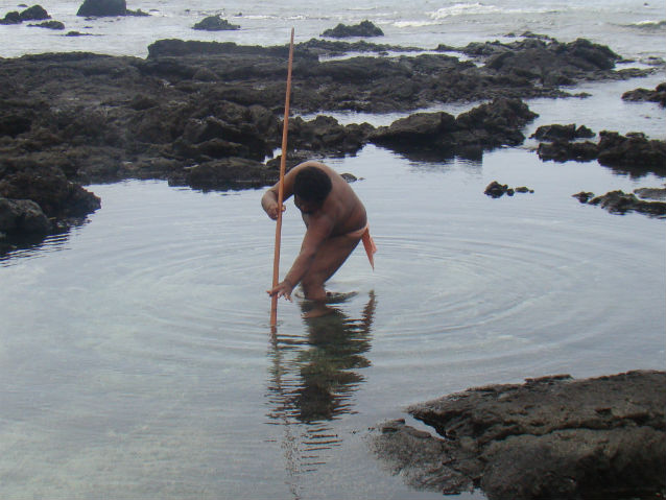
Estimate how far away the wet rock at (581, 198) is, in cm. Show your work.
Opposite edges: (571, 196), (593, 198)
Physical span ≈ 25.8 cm
Span in the image = √((593 - 571)² + (198 - 196)²) = 22 px
Focal length ≈ 940 px
Depth = focal length · physical span / span in the image = 940 · 25.8 / 22 = 1102.4 cm
